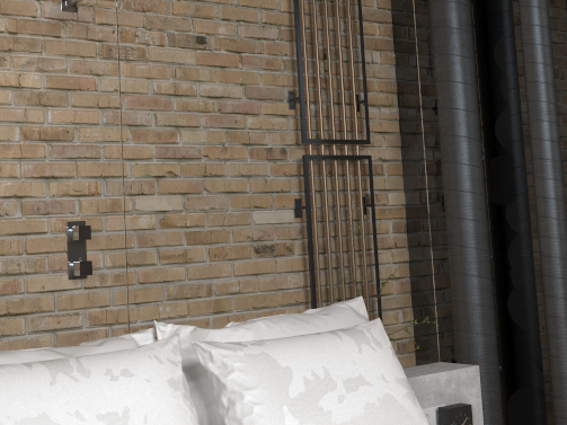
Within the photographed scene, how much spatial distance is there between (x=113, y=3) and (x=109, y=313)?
102 centimetres

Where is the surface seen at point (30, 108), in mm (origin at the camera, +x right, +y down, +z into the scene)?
(-788, -324, 3098)

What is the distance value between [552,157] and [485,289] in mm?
761

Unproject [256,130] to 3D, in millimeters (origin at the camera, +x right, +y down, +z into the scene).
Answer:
(-98, -300, 3623)

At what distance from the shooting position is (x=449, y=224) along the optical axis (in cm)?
491

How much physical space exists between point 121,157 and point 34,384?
0.99 metres

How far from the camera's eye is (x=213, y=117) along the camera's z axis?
11.5 ft

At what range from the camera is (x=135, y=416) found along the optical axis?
2591mm

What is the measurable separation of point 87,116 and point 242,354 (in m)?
0.93

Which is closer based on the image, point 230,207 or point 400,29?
point 230,207

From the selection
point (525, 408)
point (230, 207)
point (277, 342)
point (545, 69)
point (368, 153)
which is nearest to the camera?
point (277, 342)

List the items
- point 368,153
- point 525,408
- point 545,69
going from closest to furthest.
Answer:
point 368,153, point 545,69, point 525,408

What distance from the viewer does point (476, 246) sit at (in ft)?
15.9

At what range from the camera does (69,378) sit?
2.56m

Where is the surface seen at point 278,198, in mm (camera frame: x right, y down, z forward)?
(-17, -51, 3670)

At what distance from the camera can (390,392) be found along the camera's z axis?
3.11 m

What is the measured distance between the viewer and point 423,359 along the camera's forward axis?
160 inches

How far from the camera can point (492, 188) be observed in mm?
5020

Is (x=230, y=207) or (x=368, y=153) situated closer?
(x=230, y=207)

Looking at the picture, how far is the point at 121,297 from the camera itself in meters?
3.26

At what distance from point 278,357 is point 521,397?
2.33m

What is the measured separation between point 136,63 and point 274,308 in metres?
1.00

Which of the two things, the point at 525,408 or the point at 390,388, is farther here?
the point at 525,408
